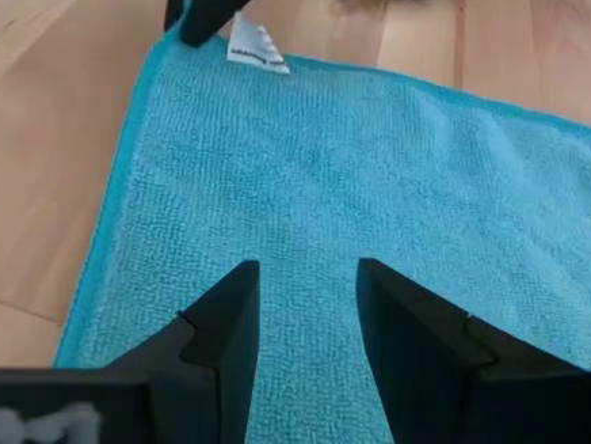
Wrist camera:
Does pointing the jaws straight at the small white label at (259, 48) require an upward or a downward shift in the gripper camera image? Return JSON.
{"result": "up"}
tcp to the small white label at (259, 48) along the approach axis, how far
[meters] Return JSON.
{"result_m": 0.121}
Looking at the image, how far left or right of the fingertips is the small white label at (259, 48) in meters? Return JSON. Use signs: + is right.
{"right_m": -0.013}
